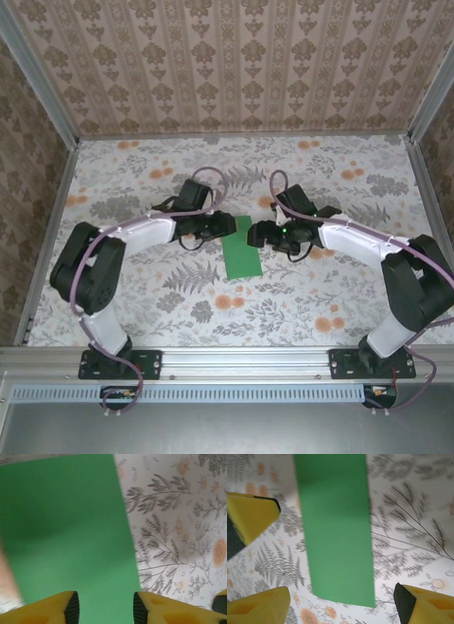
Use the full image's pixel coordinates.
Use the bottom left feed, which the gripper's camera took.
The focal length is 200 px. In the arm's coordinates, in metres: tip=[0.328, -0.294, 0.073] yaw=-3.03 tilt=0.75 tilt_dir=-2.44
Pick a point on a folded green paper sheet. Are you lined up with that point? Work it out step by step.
Folded green paper sheet: pixel (65, 537)
Spot straight below the gripper: (57, 573)
Gap right in the image ≈ 0.006 m
Gap up in the image ≈ 0.026 m
Image right, in the arm's axes = (cos(yaw), sin(yaw)) = (cos(-3.03), sin(-3.03)) = (-0.994, -0.111)
Image up, in the arm's axes = (-sin(yaw), cos(yaw)) = (0.111, -0.994)
Move = gap right * image right + gap up * image up = 0.006 * (-0.994, -0.111) + 0.026 * (0.111, -0.994) = (-0.003, -0.027) m
New position = tip + move = (0.328, -0.294) + (-0.003, -0.027) = (0.325, -0.321) m
Distance to move = sqrt((-0.003)^2 + (-0.027)^2) = 0.027 m
Lined up (within 0.02 m)? 0.027 >= 0.02, so no
